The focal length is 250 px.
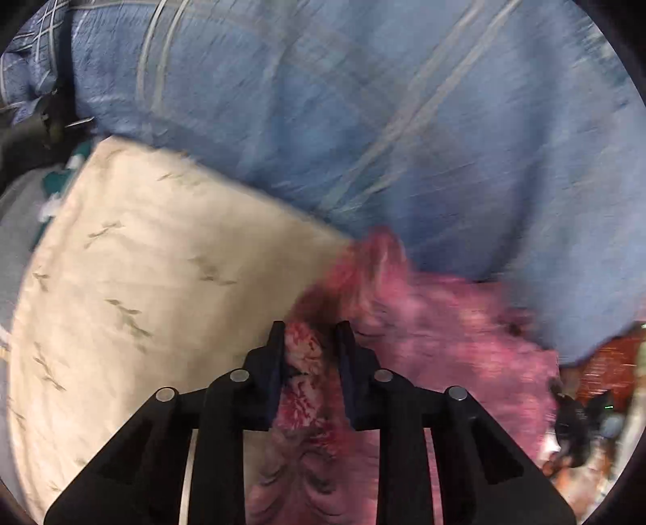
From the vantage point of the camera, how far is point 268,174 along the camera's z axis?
0.128 meters

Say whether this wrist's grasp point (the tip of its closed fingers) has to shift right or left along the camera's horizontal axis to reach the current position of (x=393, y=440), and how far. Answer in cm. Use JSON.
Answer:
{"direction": "right", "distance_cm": 2.0}

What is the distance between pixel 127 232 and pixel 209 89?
84 millimetres

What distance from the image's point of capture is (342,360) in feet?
0.294

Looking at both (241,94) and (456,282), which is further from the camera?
(456,282)

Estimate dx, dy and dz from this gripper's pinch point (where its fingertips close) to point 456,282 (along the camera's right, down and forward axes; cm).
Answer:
(9.8, -2.4, 2.5)

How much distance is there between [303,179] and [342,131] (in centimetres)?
3.4

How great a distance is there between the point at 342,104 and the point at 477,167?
0.079m

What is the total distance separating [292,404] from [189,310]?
0.200ft

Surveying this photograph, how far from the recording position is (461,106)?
0.088 m

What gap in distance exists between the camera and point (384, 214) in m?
0.137

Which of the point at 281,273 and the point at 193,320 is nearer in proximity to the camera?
the point at 193,320

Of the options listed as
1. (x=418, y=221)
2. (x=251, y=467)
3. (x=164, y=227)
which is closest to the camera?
(x=251, y=467)

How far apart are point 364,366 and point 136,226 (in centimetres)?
12.2

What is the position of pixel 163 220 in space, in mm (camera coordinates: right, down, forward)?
(-78, -24, 106)

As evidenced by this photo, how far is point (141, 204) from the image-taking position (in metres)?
0.102

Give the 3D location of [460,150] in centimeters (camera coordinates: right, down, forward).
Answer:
(7.5, -6.1, 10.3)

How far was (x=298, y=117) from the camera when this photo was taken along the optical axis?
0.105m

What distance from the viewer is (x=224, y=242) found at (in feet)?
0.390

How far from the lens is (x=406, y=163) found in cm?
11.4

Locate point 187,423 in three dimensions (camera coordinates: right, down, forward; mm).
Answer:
(-43, 51, 61)

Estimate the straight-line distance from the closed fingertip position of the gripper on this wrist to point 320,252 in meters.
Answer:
0.047

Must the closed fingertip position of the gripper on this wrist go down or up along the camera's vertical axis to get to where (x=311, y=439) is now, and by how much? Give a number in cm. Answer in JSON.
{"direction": "down", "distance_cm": 3.7}

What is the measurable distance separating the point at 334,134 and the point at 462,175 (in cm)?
7.3

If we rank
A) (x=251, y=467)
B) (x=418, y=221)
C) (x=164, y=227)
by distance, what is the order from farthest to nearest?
(x=418, y=221) > (x=164, y=227) > (x=251, y=467)

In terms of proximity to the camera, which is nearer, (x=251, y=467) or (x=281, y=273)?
(x=251, y=467)

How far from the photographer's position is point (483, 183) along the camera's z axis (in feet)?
0.366
